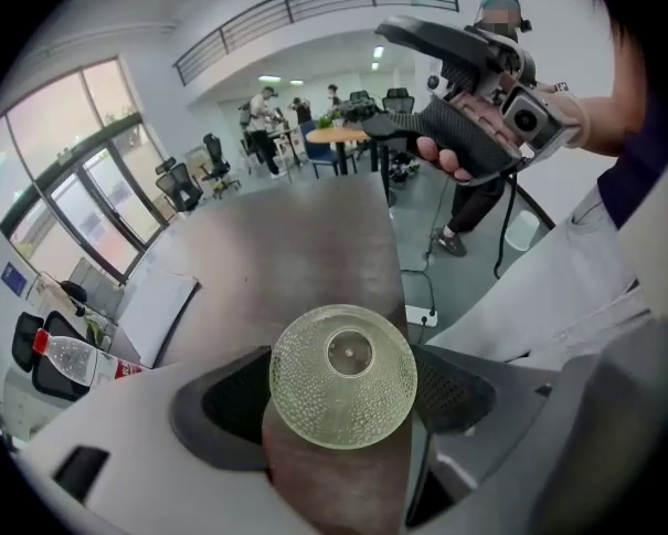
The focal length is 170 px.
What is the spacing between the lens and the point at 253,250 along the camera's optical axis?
339mm

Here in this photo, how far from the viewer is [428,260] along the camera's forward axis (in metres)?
1.213

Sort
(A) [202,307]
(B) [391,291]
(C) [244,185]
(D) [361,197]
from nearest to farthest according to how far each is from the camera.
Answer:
1. (B) [391,291]
2. (A) [202,307]
3. (D) [361,197]
4. (C) [244,185]

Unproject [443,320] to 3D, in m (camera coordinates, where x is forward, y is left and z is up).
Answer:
(0.932, -0.700, -0.340)

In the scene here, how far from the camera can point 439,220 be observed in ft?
4.750

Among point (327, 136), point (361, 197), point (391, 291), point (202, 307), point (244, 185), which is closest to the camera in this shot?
point (391, 291)

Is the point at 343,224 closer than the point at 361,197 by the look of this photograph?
Yes

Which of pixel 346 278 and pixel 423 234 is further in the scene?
pixel 423 234

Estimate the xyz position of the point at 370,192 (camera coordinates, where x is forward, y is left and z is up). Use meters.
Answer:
(0.395, -0.091, 0.189)

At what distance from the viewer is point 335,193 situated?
41.9 cm

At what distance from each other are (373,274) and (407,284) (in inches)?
39.86

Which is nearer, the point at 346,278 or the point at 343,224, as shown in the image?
the point at 346,278

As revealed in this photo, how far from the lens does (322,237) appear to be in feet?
1.054

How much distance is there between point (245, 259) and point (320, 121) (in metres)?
1.608

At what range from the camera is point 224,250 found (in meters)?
0.363

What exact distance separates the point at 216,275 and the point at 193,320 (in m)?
0.102

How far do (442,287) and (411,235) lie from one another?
547 mm

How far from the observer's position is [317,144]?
5.163 ft

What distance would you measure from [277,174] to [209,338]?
132.25 inches

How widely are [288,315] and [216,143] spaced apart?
3.706 metres

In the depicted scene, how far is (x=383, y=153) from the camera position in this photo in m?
1.204

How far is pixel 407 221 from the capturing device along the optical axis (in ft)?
4.942

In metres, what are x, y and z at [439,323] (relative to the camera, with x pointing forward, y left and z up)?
(0.925, -0.671, -0.357)
